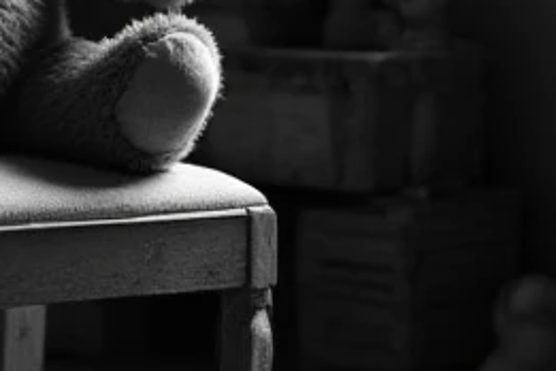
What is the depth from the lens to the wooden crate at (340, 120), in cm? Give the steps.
Edges: (206, 129), (483, 123)
Actual size across the line of sight: about 37.8 cm
Size in pixels = sqrt((483 - 206)^2 + (129 - 123)^2) = 277 px
Focal length: about 2640 px
Depth = focal length * actual size / size in pixels = 2640 * 37.8 / 277 = 360.3 cm
